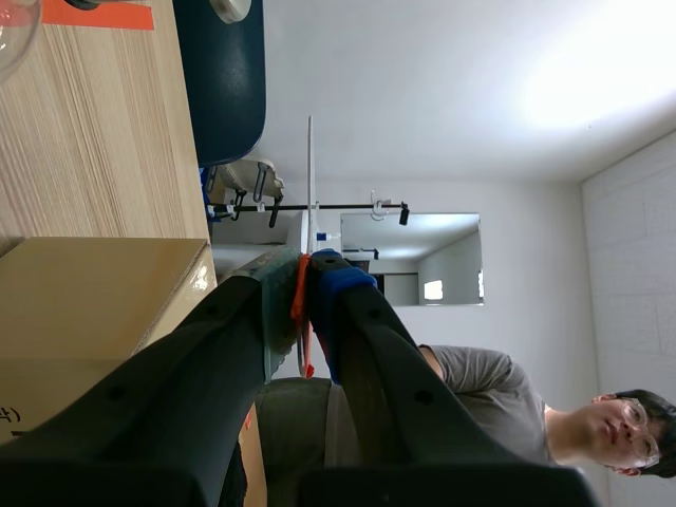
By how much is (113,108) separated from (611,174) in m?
2.673

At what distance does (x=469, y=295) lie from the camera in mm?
2750

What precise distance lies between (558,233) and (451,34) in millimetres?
1699

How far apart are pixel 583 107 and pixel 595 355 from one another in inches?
60.50

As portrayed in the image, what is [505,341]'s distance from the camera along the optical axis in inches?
100.20

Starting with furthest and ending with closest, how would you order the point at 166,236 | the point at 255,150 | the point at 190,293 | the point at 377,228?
the point at 377,228 → the point at 255,150 → the point at 166,236 → the point at 190,293

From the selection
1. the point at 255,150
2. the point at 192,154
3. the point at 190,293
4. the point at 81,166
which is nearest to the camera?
the point at 190,293

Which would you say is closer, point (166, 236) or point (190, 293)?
point (190, 293)

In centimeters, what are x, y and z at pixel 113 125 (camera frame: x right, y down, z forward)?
(-18.8, -10.3, 33.3)

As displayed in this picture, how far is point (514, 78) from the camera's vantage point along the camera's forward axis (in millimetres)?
1590

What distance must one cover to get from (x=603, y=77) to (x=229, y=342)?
192.0 centimetres

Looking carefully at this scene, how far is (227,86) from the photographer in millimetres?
538

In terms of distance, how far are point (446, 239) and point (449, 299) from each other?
0.443 metres

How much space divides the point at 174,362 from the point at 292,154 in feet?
7.550

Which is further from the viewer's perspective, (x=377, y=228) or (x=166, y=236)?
(x=377, y=228)

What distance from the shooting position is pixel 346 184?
2709mm

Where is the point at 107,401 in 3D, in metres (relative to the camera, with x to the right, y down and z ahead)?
(-0.035, 0.022, 0.061)

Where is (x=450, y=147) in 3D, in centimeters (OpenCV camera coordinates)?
(56.3, -55.1, 218.6)

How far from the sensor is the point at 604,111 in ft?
5.897

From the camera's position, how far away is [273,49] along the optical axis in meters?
1.454

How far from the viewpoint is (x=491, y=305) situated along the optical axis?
8.464 feet

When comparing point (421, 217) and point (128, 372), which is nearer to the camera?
point (128, 372)

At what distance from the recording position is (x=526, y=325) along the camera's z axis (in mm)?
2546
